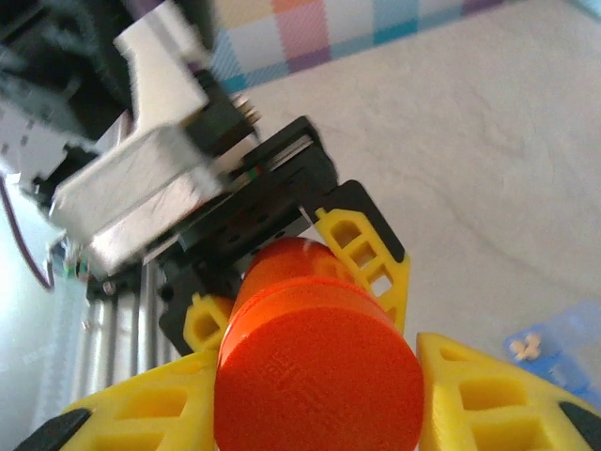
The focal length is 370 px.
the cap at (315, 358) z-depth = 0.069 m
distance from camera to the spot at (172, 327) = 0.152 m
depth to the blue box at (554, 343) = 0.334 m
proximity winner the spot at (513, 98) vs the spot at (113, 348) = The spot at (113, 348)
